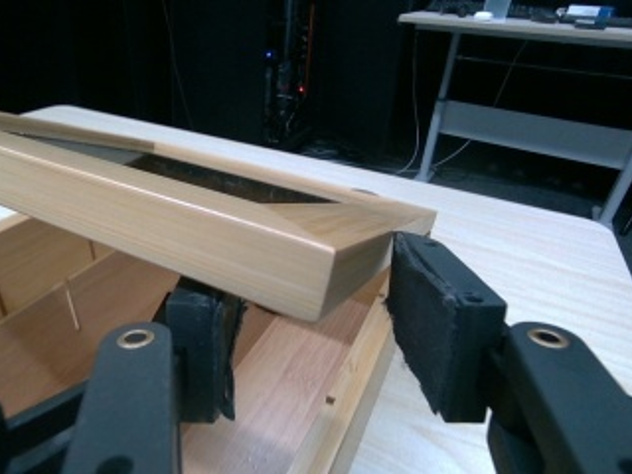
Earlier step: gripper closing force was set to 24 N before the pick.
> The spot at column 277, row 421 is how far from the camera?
~9.0 inches
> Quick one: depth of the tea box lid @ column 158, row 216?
~3.2 inches
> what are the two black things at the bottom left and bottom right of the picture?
They're the fingers of the gripper.
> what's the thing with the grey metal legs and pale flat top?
It's a table or desk.
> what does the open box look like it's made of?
It looks like it's made of light-colored wood.
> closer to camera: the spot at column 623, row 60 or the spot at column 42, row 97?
the spot at column 42, row 97
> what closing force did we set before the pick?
The closing force was set to 24 N.
